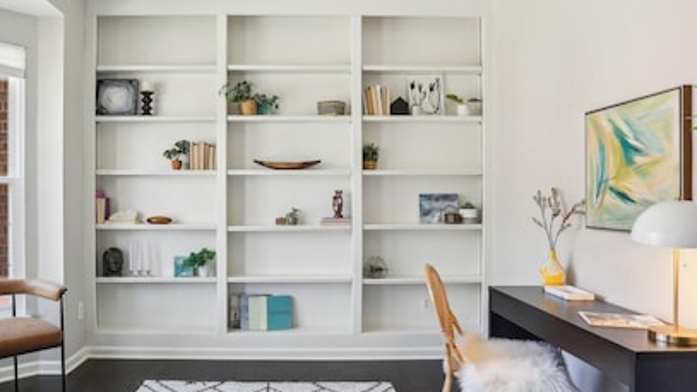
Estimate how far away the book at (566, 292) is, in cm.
263.8
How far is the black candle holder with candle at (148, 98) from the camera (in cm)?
397.7
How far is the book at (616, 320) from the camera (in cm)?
211.6
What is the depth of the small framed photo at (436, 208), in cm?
402.7
